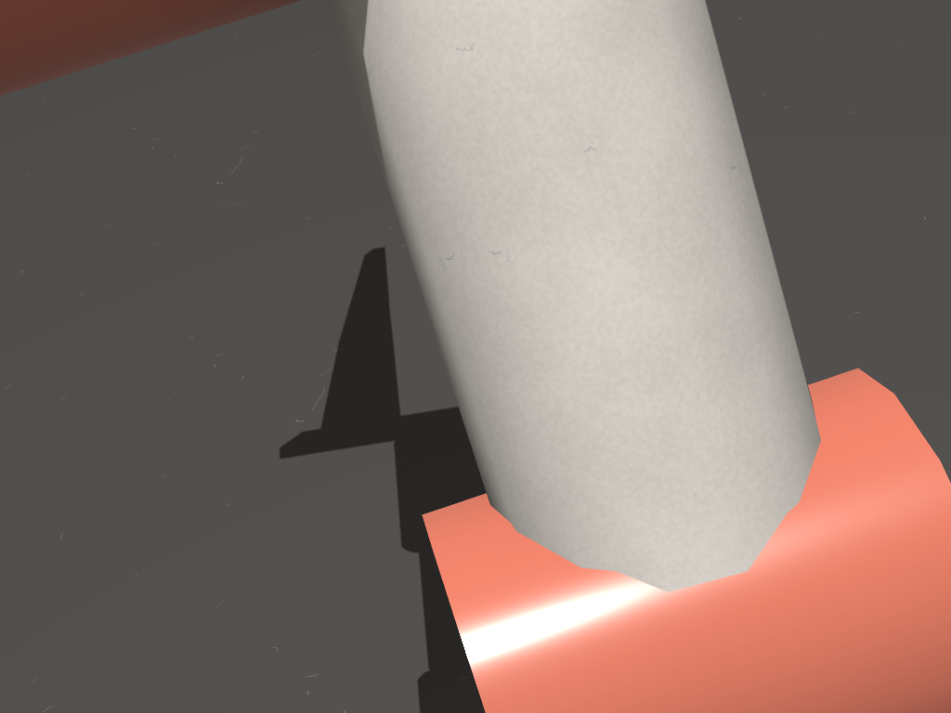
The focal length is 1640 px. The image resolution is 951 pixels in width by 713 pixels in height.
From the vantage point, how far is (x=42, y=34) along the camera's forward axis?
21.9 cm

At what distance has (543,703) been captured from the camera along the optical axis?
232 mm

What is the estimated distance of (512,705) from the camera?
0.762 ft

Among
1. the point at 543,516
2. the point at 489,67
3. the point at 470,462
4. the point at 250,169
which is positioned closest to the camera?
the point at 489,67

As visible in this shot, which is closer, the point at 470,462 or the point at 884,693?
the point at 884,693

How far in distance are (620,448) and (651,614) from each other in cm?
2.5

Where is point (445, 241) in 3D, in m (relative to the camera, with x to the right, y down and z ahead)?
(-0.004, -0.016, 0.233)

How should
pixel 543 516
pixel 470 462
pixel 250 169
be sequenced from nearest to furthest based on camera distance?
pixel 543 516, pixel 470 462, pixel 250 169

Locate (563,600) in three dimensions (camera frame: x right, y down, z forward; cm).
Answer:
(1.3, 3.5, 23.7)

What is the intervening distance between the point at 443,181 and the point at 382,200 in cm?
49.6

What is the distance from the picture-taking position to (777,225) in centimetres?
65.2

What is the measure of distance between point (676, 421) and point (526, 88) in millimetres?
51

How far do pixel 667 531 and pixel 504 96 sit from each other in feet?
0.217

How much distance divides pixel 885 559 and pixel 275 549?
36.9cm

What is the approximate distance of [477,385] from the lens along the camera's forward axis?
24.1 cm

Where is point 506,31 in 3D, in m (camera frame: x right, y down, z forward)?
(0.004, -0.043, 0.216)

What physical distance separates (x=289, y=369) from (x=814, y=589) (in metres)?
0.433

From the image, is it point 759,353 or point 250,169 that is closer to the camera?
point 759,353

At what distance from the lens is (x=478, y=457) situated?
0.833 feet

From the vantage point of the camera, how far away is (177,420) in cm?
64.1

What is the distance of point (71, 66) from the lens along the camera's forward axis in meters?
0.232

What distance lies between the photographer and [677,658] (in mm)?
233
